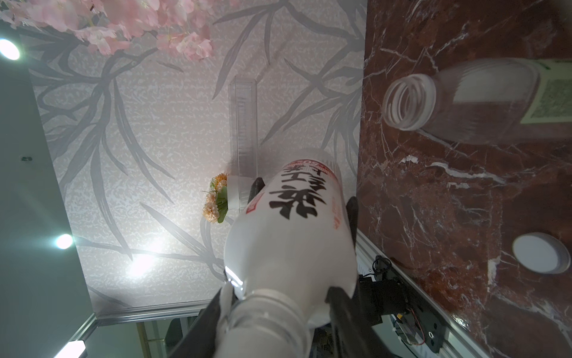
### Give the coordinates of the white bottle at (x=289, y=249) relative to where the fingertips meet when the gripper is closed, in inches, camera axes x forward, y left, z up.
(-0.3, -0.1, 0.9)

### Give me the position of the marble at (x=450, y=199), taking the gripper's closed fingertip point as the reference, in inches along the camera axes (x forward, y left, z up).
(9.4, -11.2, 0.8)

